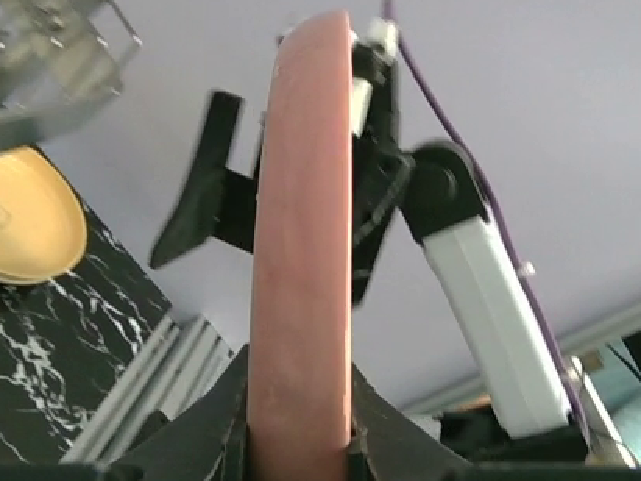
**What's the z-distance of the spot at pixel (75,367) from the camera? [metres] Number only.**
0.652

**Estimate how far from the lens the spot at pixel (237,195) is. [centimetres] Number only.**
41.8

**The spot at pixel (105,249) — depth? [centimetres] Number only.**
79.9

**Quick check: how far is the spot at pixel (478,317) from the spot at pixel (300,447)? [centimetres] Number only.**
40.3

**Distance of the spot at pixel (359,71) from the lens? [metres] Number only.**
0.384

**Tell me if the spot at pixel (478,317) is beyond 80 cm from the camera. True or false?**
False

